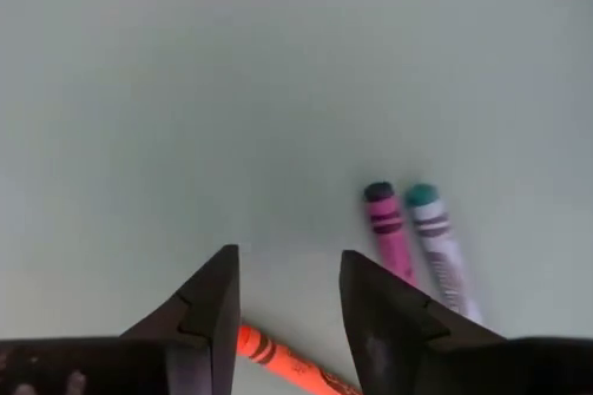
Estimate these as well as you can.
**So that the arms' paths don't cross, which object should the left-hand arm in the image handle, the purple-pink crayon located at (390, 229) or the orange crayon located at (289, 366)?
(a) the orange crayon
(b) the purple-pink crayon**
(a)

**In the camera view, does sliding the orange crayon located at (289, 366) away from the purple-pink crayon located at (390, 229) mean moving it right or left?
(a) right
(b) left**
(b)

